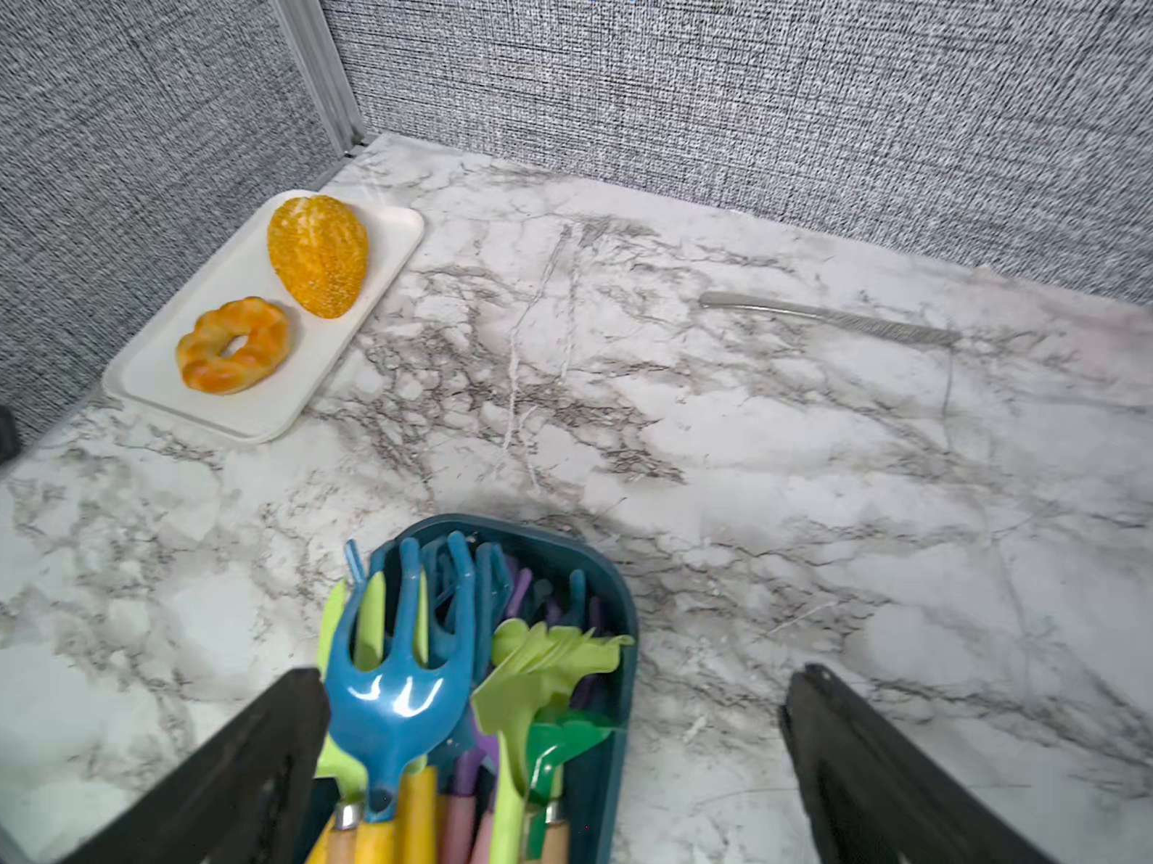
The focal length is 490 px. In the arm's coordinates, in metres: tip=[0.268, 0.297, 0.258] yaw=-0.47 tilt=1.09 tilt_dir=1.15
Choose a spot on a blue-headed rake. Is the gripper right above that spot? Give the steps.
Blue-headed rake: pixel (395, 692)
Spot straight below the gripper: (591, 762)
Error right in the image ≈ -0.090 m
Error up in the image ≈ 0.023 m
Image right, in the arm's axes = (cos(yaw), sin(yaw)) = (cos(-0.47), sin(-0.47)) = (0.892, -0.453)
Image up, in the arm's axes = (-sin(yaw), cos(yaw)) = (0.453, 0.892)
Move = error right × image right + error up × image up = -0.090 × (0.892, -0.453) + 0.023 × (0.453, 0.892) = (-0.070, 0.061) m
Target = tip + move = (0.268, 0.297) + (-0.070, 0.061) = (0.198, 0.358) m
Length of the move = √((-0.070)² + 0.061²) = 0.093 m
Lined up (within 0.02 m)? 0.093 ≥ 0.02, so no
